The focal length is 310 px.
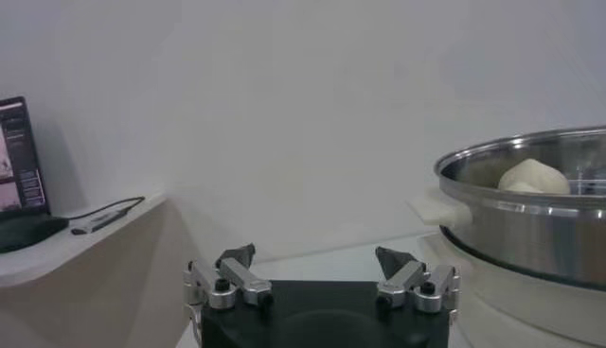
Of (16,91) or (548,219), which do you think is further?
(16,91)

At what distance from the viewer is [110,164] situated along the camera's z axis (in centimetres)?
69.9

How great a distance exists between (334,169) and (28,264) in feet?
1.705

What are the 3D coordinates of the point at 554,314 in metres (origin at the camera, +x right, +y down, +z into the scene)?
(0.210, 0.117, 0.259)

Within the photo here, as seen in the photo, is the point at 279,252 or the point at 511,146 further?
the point at 279,252

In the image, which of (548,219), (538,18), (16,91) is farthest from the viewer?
(16,91)

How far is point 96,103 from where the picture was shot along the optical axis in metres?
0.674

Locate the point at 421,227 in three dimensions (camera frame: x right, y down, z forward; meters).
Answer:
(0.260, 0.115, 0.689)

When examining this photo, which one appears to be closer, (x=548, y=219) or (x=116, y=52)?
(x=548, y=219)

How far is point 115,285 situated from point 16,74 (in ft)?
1.721

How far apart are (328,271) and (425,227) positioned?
244 millimetres

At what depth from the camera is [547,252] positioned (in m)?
0.246

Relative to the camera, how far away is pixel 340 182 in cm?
68.0

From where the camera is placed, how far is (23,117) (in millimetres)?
646

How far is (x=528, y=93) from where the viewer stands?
626 mm

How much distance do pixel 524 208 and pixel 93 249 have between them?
854 millimetres

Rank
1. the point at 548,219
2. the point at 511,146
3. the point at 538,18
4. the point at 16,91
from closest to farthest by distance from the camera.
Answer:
the point at 548,219
the point at 511,146
the point at 538,18
the point at 16,91

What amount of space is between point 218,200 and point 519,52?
69.6 cm

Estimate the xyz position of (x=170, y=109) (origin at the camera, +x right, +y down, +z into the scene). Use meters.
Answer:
(-0.288, -0.142, 0.667)

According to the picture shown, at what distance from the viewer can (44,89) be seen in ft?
2.213

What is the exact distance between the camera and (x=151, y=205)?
2.070 ft

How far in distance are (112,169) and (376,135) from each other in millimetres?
594

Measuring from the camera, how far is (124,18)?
2.092ft
